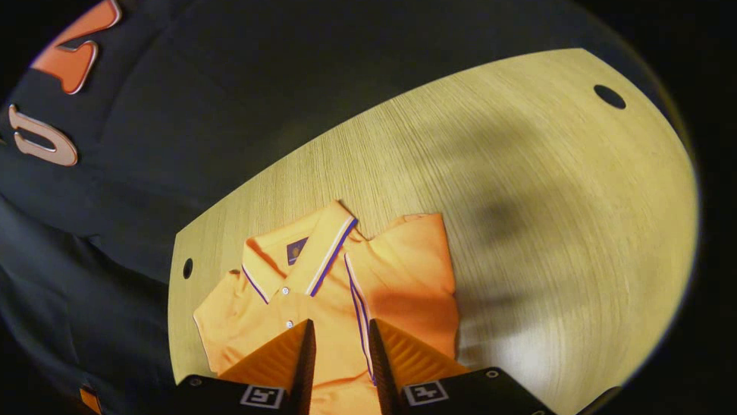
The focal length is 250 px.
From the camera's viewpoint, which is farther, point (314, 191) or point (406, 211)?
point (314, 191)

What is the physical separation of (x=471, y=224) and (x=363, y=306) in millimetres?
125

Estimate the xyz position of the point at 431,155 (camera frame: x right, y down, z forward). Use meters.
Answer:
(0.070, -0.064, 0.253)

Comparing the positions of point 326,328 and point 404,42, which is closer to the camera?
point 326,328

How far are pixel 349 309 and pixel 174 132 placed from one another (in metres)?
0.383

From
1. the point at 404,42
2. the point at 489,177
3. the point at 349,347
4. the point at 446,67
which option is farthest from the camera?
the point at 446,67

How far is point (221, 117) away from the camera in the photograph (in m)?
0.286

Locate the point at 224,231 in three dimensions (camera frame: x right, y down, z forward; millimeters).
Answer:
(-263, 47, 388)

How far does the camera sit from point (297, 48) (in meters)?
0.221

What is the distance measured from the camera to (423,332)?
16.5cm

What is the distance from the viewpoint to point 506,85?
0.241 meters

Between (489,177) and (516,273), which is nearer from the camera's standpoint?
(516,273)

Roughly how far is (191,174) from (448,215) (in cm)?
46.3

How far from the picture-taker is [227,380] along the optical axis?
2.48 inches

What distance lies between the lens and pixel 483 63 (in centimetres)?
27.2

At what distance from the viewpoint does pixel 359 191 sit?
0.278 metres

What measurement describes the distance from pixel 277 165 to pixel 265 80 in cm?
17.3

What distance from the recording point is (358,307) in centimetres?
20.2

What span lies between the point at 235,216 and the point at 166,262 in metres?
0.441

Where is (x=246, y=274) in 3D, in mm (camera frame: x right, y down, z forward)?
(-159, 100, 282)

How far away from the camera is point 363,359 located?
0.178 metres

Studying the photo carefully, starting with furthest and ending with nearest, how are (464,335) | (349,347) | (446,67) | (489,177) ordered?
(446,67) → (489,177) → (349,347) → (464,335)

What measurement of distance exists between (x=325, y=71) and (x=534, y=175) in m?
0.271
